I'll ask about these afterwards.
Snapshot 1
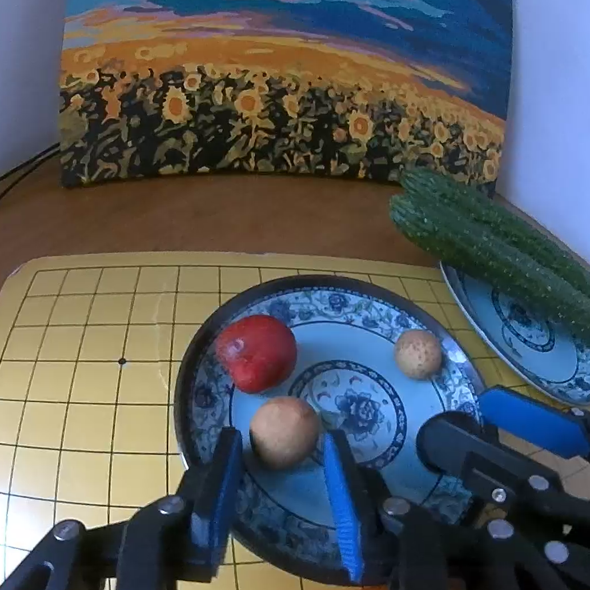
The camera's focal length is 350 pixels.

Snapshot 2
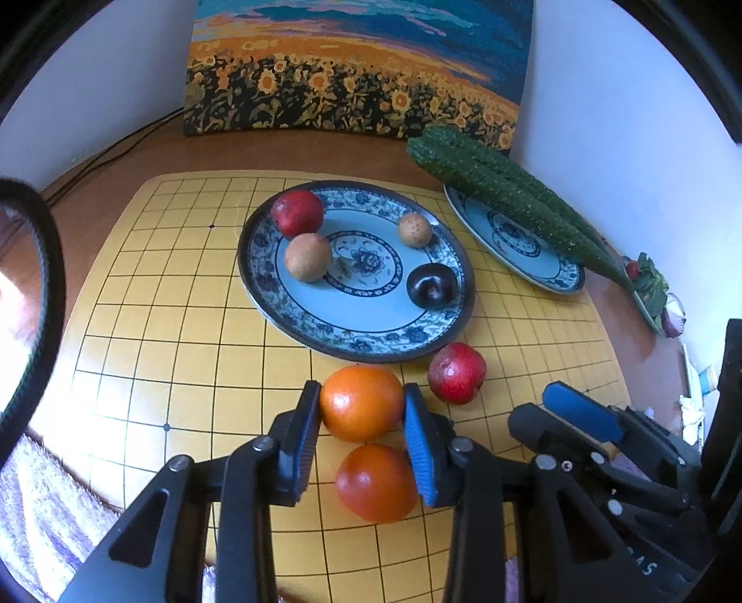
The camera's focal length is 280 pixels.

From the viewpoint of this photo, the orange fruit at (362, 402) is 10.1 centimeters away.
